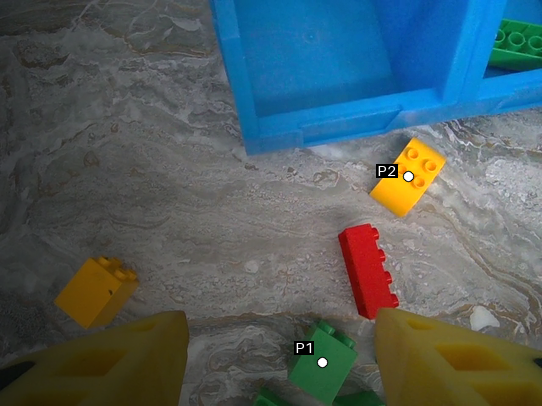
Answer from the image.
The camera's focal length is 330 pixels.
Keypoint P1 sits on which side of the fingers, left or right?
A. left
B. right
B
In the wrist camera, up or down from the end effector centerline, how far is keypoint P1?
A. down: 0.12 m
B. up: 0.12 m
A
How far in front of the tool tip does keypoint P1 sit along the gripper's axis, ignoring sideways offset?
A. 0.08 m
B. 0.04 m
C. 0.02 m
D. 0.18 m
A
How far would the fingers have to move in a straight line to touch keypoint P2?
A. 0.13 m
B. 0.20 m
B
